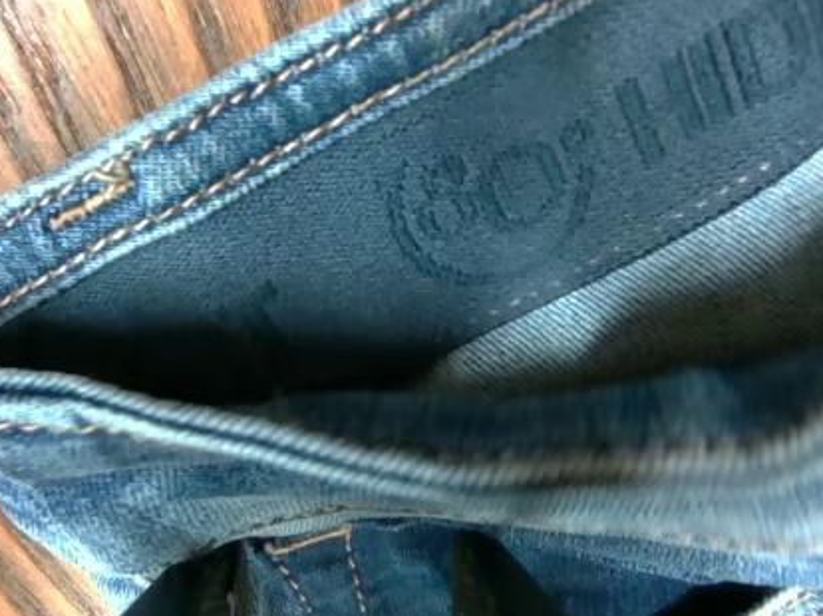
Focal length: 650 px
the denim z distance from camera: 0.08 meters
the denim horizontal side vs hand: right
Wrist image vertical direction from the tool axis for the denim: up
